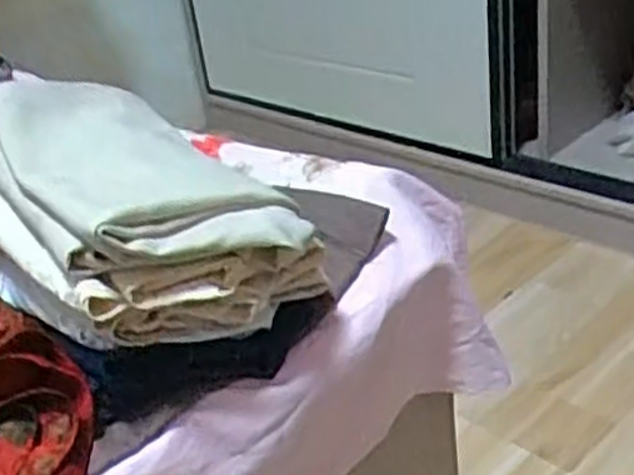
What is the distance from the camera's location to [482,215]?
1747 mm

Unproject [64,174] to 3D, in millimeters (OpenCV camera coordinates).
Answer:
(-174, -44, 581)

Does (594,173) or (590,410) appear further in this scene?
(594,173)

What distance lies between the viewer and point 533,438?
1.21 meters

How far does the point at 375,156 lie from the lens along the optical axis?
6.844 feet

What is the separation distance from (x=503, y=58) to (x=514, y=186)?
11.18 inches

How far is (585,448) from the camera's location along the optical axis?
1180mm

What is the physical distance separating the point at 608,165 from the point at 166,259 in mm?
1408

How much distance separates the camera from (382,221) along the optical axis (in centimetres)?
67.3

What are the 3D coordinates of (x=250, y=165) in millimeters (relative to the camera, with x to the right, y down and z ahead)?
(-65, -71, 838)

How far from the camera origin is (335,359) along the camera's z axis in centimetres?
62.2

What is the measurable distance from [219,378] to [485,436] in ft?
2.37

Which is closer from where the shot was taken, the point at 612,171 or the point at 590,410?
the point at 590,410

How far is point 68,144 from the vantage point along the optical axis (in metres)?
0.62

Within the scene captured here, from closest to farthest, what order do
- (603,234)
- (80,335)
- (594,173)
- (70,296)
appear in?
(70,296)
(80,335)
(603,234)
(594,173)

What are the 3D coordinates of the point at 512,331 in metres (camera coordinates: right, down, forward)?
(0.317, 0.154, 1.399)

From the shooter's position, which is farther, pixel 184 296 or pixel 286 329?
pixel 286 329

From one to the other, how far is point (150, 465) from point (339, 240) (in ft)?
0.74

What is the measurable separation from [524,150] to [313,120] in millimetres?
546

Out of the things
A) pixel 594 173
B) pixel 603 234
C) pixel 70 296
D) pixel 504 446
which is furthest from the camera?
pixel 594 173

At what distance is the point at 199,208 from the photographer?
54.0 centimetres

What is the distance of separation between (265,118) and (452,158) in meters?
0.62

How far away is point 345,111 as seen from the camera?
2023 mm
